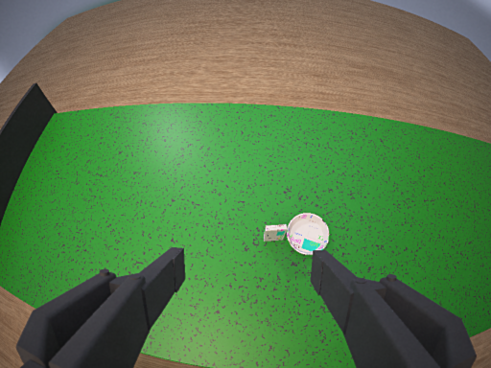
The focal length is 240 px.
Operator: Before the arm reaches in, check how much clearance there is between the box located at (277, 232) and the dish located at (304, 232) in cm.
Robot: 0.6
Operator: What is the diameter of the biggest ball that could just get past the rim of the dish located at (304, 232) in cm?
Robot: 6.5
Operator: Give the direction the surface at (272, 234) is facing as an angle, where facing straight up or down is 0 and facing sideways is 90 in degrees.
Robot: 89
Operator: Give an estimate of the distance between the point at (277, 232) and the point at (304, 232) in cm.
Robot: 6.4
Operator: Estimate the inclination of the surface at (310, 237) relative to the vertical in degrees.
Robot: 90
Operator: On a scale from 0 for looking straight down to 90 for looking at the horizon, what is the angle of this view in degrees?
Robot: 29
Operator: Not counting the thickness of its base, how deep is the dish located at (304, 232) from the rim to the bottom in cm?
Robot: 1.1
